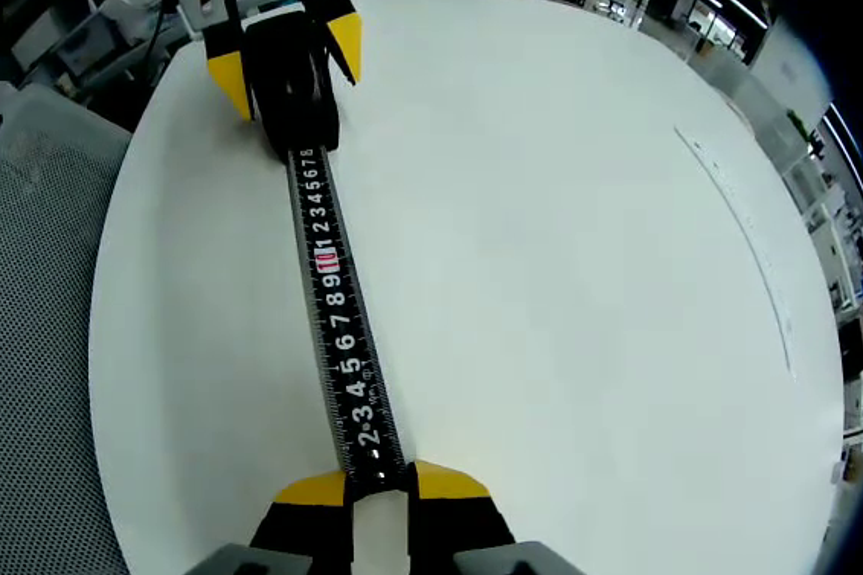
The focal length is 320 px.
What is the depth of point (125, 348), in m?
0.15
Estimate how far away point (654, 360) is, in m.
0.13
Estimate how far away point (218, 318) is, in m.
0.15
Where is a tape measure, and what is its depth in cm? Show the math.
Location: (354, 389)
Edge pixels: (312, 327), (365, 314)
Apparent size = sqrt((365 - 312)**2 + (327 - 314)**2) = 55 px
True size ~ 2.3 cm
Distance from the camera = focal length * true size / apparent size = 320 * 2.3 / 55 = 13.4 cm
